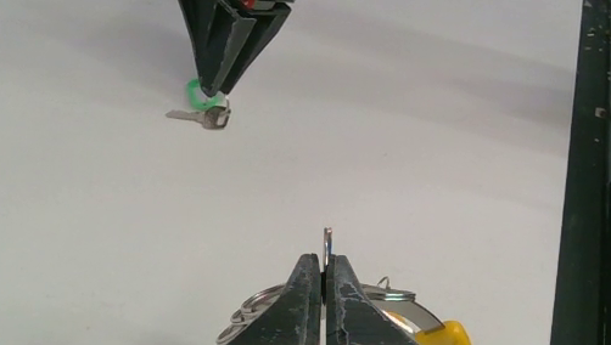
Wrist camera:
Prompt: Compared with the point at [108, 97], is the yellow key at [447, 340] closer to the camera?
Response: Yes.

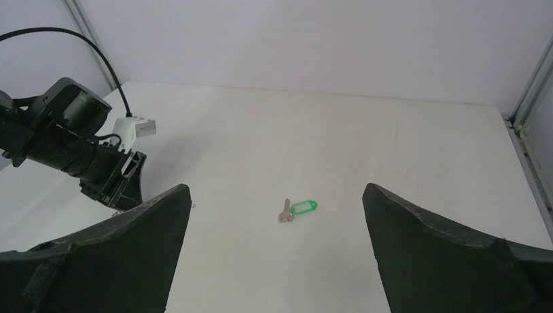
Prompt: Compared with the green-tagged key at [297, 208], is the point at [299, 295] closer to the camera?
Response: Yes.

